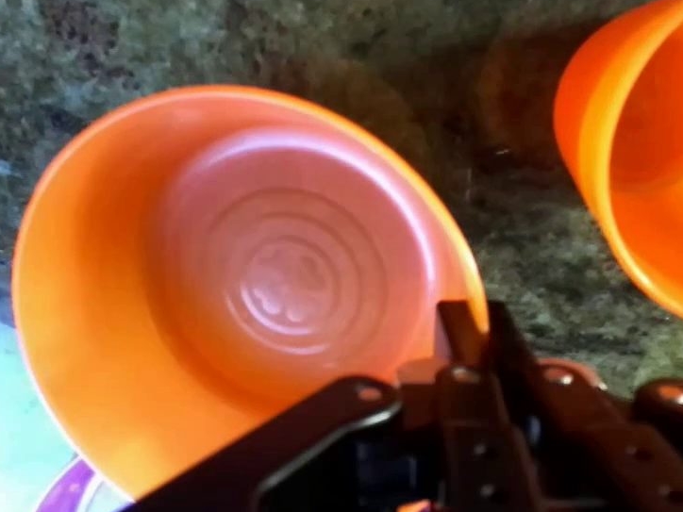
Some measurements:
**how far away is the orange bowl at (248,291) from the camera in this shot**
I'd say 19.8 cm.

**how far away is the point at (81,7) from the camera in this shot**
I'd say 21.3 cm.

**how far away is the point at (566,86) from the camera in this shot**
I'd say 19.4 cm.

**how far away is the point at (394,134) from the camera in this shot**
I'd say 22.2 cm.

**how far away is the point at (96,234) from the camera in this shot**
I'd say 17.4 cm.

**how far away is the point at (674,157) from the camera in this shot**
I'd say 21.8 cm.

